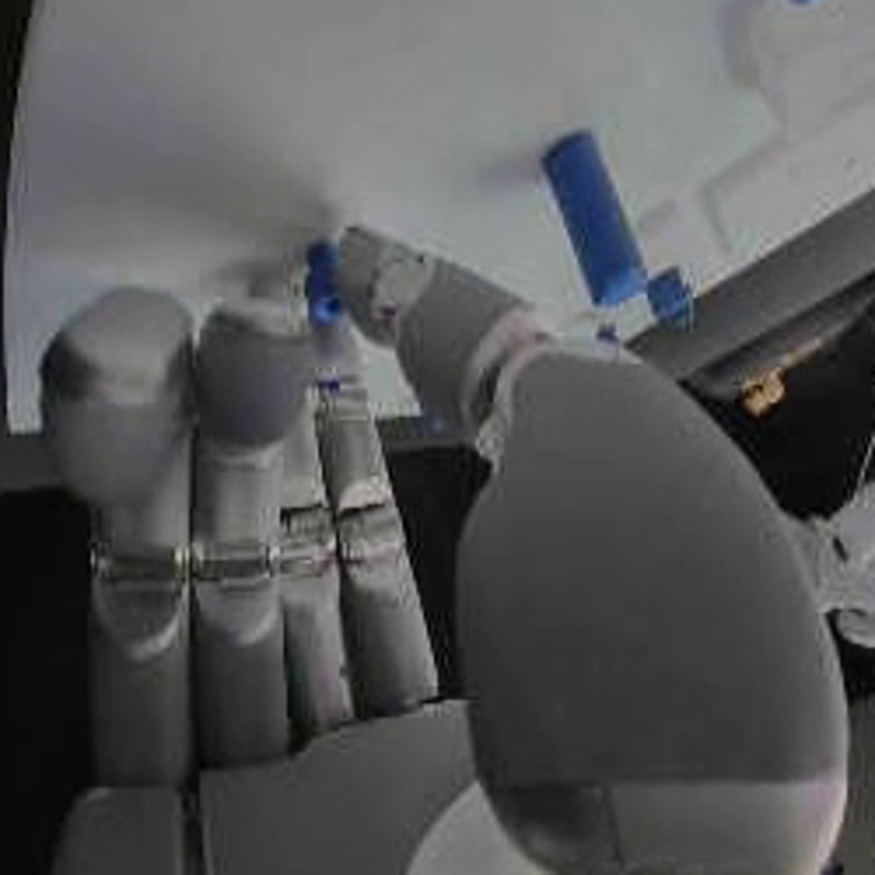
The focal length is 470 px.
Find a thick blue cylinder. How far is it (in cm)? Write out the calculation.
Pixel: (607, 246)
Opposite edges: (565, 137), (623, 298)
Apparent span = √((623 − 565)² + (298 − 137)²) = 171 px
Physical span ≈ 4.1 cm
Depth = focal length × physical span ÷ apparent span = 470 × 4.1 ÷ 171 = 11.3 cm
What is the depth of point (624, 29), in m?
0.10
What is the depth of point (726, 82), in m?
0.12
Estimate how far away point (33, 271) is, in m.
0.09
